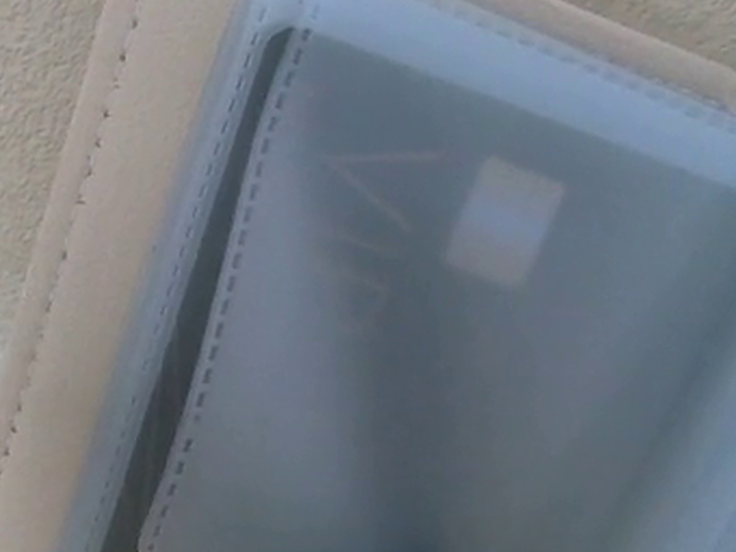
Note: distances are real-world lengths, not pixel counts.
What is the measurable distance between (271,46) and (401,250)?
0.023 metres

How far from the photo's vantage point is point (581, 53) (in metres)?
0.084

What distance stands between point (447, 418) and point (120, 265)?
39 mm

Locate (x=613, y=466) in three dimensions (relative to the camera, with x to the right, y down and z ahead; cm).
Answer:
(2.6, 2.0, 9.1)

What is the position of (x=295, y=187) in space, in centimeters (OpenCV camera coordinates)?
(-0.7, -0.8, 8.1)

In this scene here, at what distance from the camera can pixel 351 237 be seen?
0.082 meters

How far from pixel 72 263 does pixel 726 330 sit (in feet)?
0.227

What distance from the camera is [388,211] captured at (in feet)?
0.269

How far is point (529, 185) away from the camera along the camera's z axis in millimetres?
83

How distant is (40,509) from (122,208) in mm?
38

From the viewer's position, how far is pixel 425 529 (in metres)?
0.089

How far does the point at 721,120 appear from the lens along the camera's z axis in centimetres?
8.5

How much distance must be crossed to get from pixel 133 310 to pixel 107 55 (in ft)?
0.089

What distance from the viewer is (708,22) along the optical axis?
88 mm

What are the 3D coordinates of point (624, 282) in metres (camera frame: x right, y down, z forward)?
(0.025, 0.001, 0.086)

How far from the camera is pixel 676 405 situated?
0.296 ft

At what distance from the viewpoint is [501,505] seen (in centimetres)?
9.0
